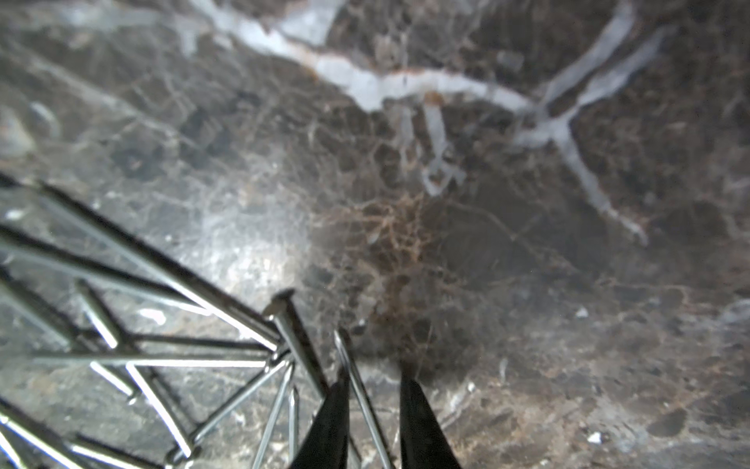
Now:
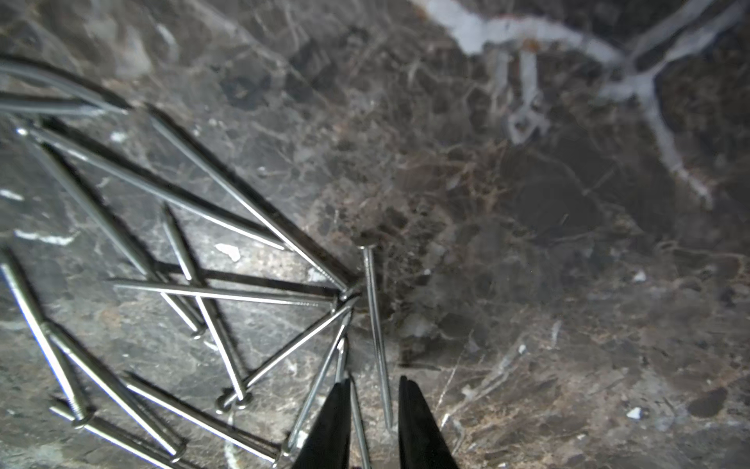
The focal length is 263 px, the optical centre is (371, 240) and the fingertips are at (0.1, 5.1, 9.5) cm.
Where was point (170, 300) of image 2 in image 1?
[99, 367]
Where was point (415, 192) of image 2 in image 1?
[335, 248]
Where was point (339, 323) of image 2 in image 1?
[281, 374]
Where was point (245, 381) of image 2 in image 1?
[192, 435]
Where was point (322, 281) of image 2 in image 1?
[254, 338]
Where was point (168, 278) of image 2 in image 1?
[96, 344]
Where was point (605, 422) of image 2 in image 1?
[566, 447]
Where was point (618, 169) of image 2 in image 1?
[545, 213]
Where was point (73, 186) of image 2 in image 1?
out of view
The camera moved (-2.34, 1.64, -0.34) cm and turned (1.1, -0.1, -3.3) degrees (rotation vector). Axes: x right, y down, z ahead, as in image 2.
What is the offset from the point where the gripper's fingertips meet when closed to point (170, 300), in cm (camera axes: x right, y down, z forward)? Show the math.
In image 1: (99, 367)
Lens distortion: small
Corrected for the turn = (99, 367) rotated by (-1.1, 0.1, 3.3) degrees = (90, 357)
Shift in x = 90 - 170 = -80 px
Pixels from centre = 90 - 371 = -281 px
Depth = (focal length · move right - pixels from centre · move ahead) / shift = (263 · (-2.34) - (-281) · (-0.34)) / (-80) = (-615.42 - 95.54) / (-80) = -710.96 / (-80) = 8.9 cm
Right of the camera = (x - centre x) · depth / focal length = (170 - 371) · 8.9 / 263 = -6.8 cm
Down from the camera = (y - centre y) · depth / focal length = (300 - 240) · 8.9 / 263 = 2.0 cm
Offset = (right, down, depth) - fingertips = (-6.8, 2.0, 8.9) - (0.1, 5.1, 9.5) = (-6.9, -3.1, -0.6) cm
Between the fingers? no
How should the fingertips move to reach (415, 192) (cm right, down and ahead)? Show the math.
In image 1: (335, 248)
Lens distortion: small
Corrected for the turn = (335, 248) rotated by (-1.1, 0.1, 3.3) degrees = (335, 251)
Shift in x = 335 - 415 = -80 px
Pixels from centre = 335 - 371 = -36 px
Depth = (focal length · move right - pixels from centre · move ahead) / shift = (263 · (-2.34) - (-36) · (-0.34)) / (-80) = (-615.42 - 12.24) / (-80) = -627.66 / (-80) = 7.8 cm
Right of the camera = (x - centre x) · depth / focal length = (415 - 371) · 7.8 / 263 = 1.3 cm
Down from the camera = (y - centre y) · depth / focal length = (192 - 240) · 7.8 / 263 = -1.4 cm
Offset = (right, down, depth) - fingertips = (1.3, -1.4, 7.8) - (0.1, 5.1, 9.5) = (1.2, -6.5, -1.7) cm
Between the fingers? no
